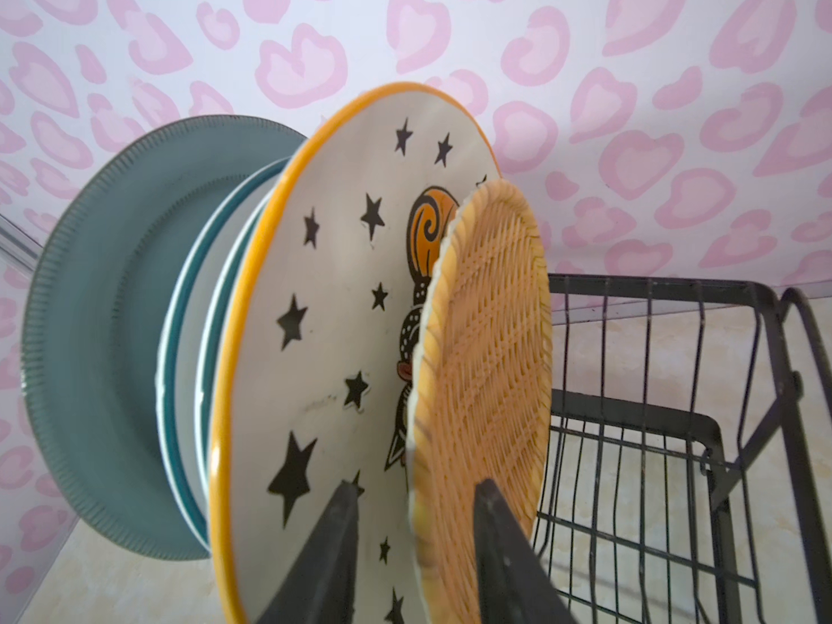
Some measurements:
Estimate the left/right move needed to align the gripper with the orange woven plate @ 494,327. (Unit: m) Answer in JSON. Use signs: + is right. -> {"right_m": 0.042}
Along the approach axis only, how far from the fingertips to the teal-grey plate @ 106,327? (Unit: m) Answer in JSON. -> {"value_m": 0.073}
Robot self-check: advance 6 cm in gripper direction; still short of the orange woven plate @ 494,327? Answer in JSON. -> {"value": true}
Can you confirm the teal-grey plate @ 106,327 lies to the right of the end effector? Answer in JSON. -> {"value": false}
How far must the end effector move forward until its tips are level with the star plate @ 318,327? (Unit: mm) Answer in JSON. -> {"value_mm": 38}
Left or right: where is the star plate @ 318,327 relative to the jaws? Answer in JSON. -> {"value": "left"}
